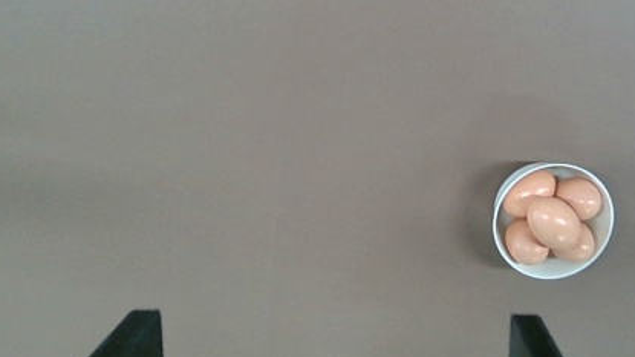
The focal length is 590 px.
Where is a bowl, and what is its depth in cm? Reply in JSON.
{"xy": [554, 268], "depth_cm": 58.5}
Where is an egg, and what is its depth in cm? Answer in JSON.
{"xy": [537, 184], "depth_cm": 57.7}
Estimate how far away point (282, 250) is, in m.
0.615
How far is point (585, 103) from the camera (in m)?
0.599
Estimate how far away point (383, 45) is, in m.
0.580
